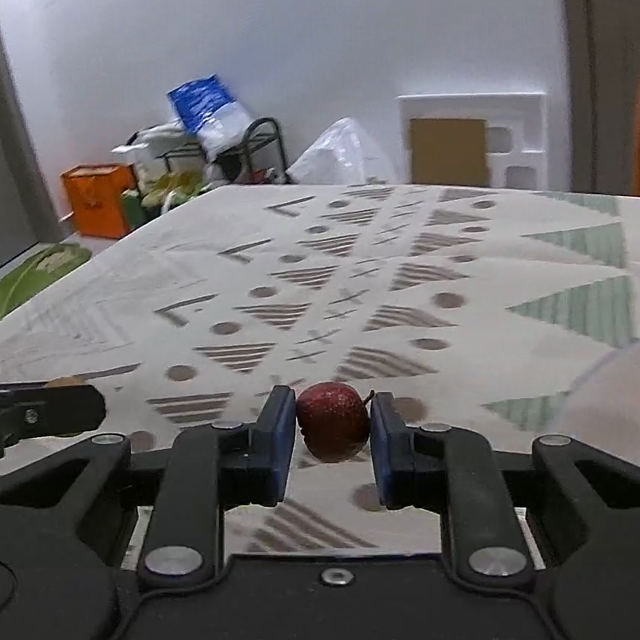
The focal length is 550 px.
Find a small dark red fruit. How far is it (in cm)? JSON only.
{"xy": [331, 413], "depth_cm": 12.5}
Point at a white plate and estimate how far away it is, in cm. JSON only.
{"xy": [639, 407], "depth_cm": 19.2}
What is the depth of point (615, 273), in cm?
31.1
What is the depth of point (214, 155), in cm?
183.6
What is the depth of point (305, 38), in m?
1.74
